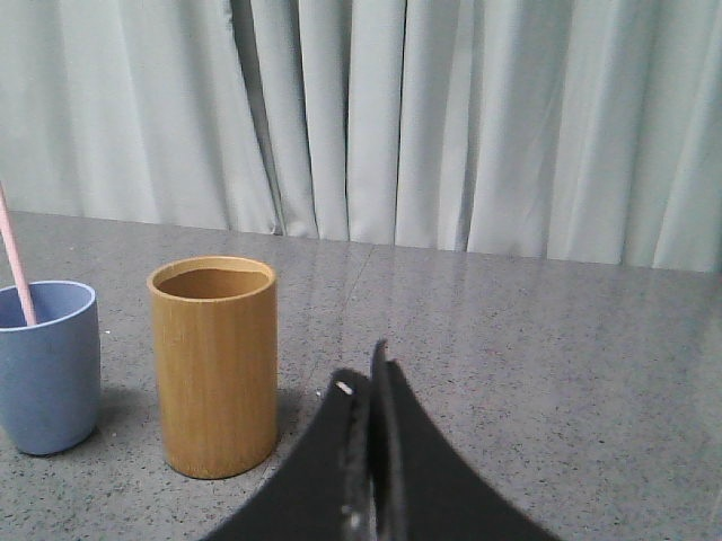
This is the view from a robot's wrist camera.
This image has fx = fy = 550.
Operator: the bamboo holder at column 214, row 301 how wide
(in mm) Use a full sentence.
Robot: The real-world width of the bamboo holder at column 214, row 301 is close to 76 millimetres.
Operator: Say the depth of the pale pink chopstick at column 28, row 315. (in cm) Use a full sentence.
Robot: The pale pink chopstick at column 28, row 315 has a depth from the camera of 39.0 centimetres.
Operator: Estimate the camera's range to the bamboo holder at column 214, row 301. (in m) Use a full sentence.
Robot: The z-distance from the camera to the bamboo holder at column 214, row 301 is 0.332 metres.
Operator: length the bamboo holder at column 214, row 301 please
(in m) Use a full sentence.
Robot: Along its longest axis, the bamboo holder at column 214, row 301 measures 0.151 metres.
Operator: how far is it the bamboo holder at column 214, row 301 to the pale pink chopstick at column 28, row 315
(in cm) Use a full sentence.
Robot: The straight-line distance between the bamboo holder at column 214, row 301 and the pale pink chopstick at column 28, row 315 is 15.5 centimetres.
